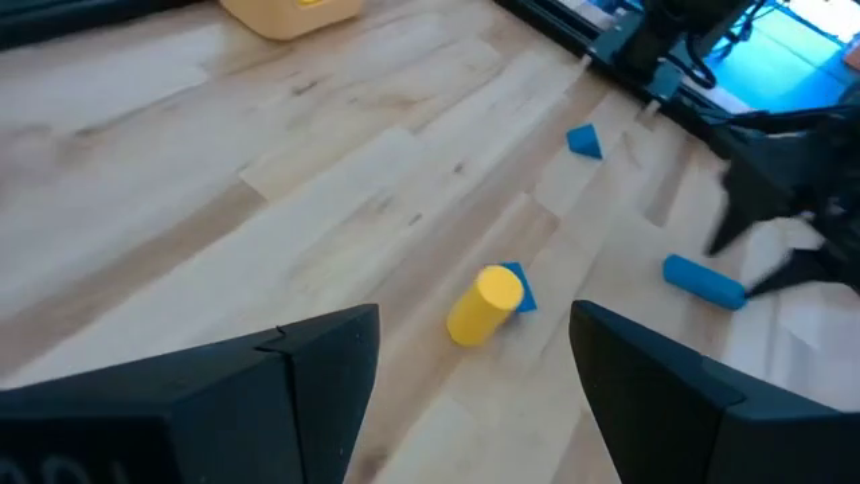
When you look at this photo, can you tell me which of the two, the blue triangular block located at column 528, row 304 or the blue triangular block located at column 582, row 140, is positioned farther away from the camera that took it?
The blue triangular block located at column 582, row 140
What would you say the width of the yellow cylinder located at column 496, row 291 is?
2.7 centimeters
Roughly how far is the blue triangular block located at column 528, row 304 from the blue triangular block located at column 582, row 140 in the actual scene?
23.7 centimeters
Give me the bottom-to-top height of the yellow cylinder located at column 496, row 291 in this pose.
6.1 centimeters
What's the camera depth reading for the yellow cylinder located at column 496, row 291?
26.1 centimeters
